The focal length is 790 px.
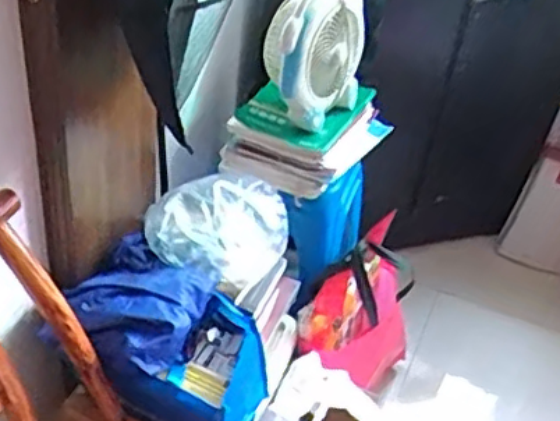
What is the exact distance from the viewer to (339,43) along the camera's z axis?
1433 mm

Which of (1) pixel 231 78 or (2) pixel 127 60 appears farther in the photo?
(1) pixel 231 78

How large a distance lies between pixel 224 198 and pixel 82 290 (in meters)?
0.286

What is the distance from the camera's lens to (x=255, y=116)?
1.538m

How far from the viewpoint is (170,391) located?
117.5 cm

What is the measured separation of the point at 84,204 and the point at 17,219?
15.3 centimetres

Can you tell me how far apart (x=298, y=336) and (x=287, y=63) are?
52.4 centimetres

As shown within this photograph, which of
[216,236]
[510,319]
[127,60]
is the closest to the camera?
[127,60]

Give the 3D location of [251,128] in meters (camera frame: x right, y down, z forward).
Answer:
(-0.056, -0.156, 1.536)

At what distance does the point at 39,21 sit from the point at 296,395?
0.784 m

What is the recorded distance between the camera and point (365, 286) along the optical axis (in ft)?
5.155

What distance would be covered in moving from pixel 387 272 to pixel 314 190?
0.804 ft

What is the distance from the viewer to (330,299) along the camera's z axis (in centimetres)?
155.2

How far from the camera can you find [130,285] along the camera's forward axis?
4.030 ft

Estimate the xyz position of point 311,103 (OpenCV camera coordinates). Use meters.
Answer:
(0.056, -0.195, 1.476)

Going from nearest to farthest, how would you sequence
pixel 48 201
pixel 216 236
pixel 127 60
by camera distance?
pixel 127 60, pixel 48 201, pixel 216 236

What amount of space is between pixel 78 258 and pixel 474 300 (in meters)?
1.187

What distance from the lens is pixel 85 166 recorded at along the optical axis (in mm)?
1207

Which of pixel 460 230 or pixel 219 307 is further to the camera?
pixel 460 230

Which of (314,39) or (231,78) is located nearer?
(314,39)

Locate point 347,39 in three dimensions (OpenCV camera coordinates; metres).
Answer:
(0.117, -0.300, 1.435)

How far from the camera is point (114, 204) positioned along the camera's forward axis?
4.401ft

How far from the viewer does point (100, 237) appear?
1.364 metres
